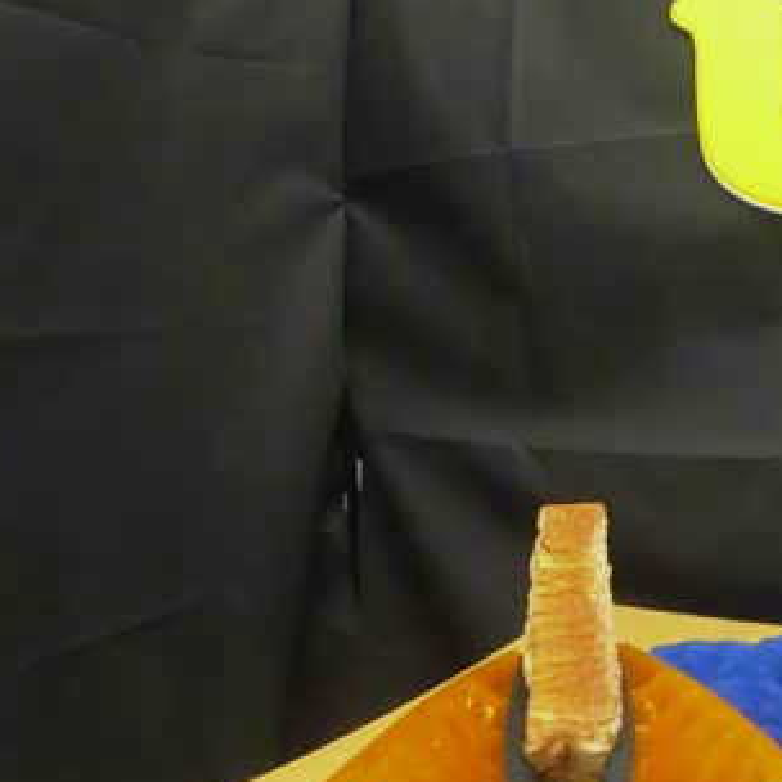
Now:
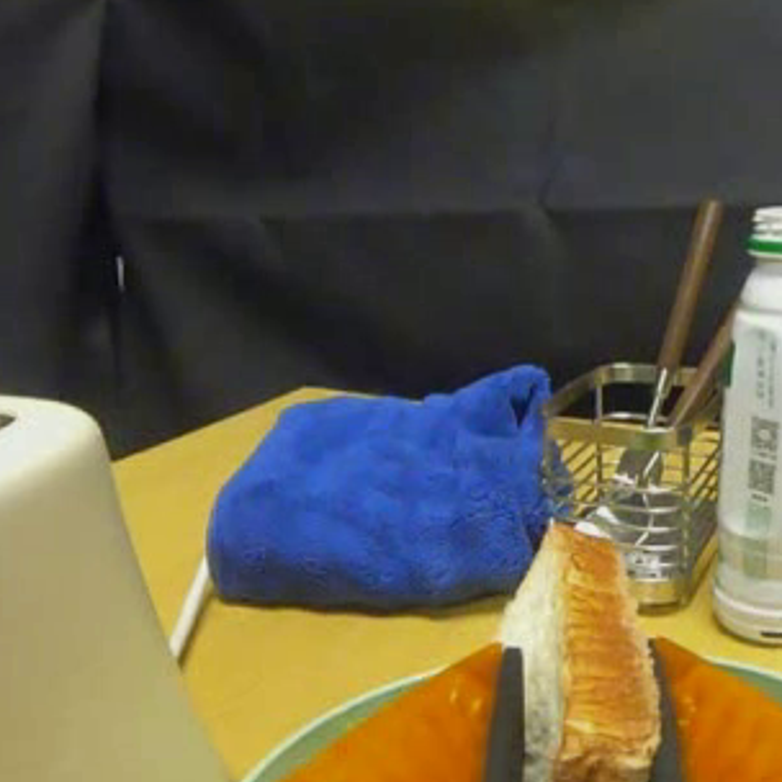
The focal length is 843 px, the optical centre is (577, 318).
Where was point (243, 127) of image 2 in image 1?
[509, 355]
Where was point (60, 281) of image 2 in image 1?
[310, 487]
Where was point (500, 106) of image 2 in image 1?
[769, 358]
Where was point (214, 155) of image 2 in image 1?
[478, 378]
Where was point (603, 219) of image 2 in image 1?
out of view
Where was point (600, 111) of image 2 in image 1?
out of view
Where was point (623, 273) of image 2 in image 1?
out of view
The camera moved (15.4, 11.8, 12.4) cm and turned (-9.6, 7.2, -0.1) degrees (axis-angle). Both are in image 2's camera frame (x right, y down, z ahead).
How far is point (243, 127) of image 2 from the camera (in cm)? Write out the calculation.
Same point in image 1: (509, 355)
Lens distortion: too large to triangulate
Estimated depth ≈ 81.8 cm
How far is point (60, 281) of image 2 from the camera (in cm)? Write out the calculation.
Same point in image 1: (310, 487)
Lens distortion: too large to triangulate
Estimated depth ≈ 87.3 cm
